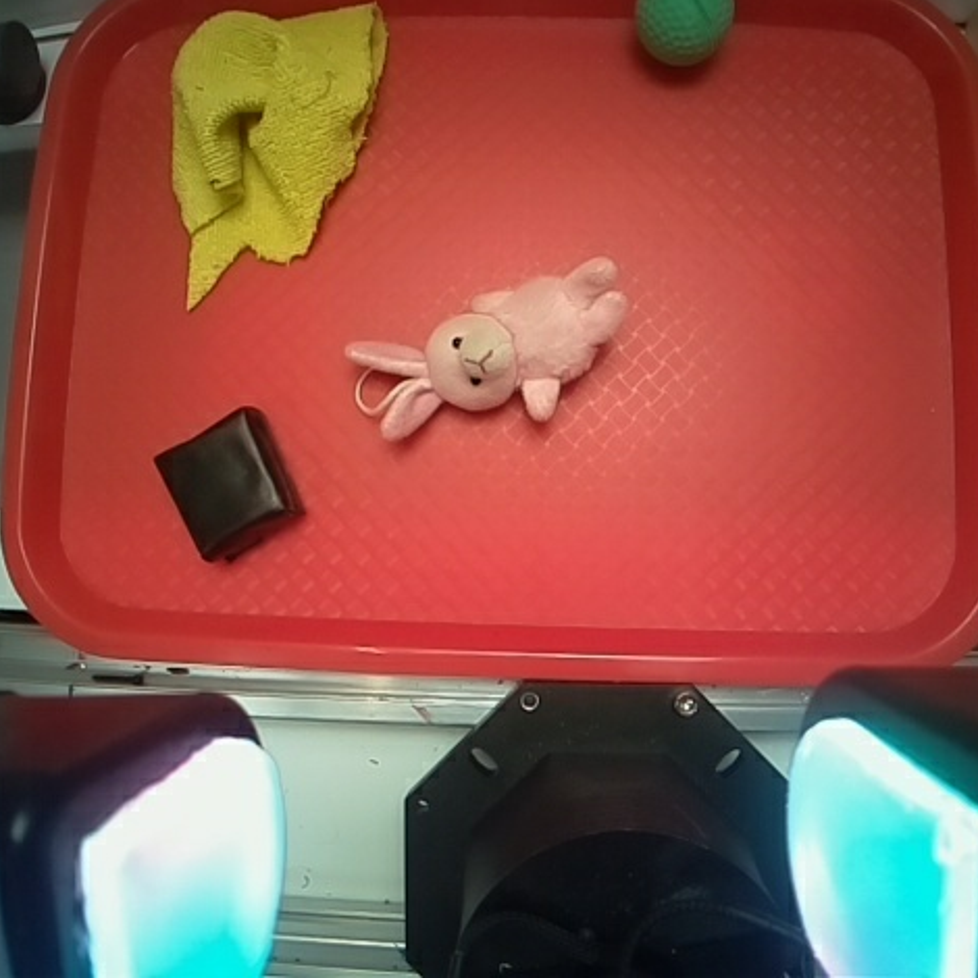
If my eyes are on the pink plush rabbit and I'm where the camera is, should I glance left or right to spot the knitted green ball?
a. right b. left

a

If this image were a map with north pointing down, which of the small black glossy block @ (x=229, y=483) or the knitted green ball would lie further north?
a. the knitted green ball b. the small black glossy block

b

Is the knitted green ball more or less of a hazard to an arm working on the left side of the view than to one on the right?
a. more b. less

b

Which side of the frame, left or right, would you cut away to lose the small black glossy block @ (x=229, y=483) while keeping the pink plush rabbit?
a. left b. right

a

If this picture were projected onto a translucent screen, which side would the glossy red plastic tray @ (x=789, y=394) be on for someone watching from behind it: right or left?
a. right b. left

b

